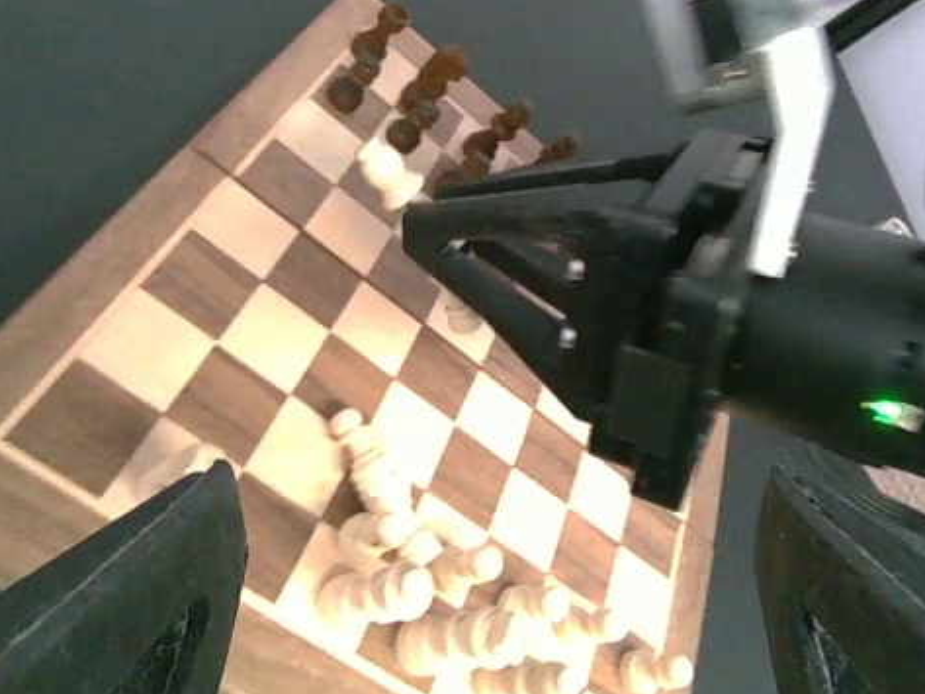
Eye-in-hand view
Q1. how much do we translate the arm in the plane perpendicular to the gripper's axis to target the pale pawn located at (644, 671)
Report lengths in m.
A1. Right 0.05 m, down 0.20 m

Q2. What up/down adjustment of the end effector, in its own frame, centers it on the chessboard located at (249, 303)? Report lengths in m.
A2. Down 0.06 m

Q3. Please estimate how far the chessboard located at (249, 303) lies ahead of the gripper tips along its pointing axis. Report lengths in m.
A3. 0.16 m

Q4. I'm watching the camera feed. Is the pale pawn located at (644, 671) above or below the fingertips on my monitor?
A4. Below

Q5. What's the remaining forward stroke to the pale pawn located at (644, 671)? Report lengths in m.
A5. 0.12 m

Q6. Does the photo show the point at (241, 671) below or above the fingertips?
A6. Below

